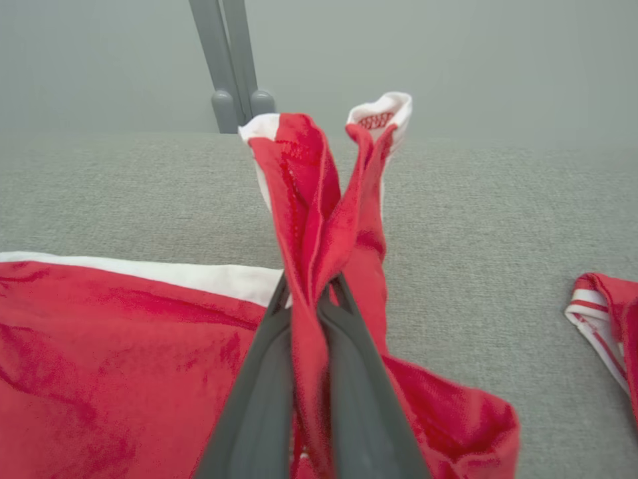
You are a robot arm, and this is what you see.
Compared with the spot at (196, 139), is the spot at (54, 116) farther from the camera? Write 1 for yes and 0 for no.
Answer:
1
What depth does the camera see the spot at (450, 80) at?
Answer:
20.0 in
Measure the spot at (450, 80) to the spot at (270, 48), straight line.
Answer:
10.8 in
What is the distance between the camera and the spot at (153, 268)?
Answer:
7.8 in
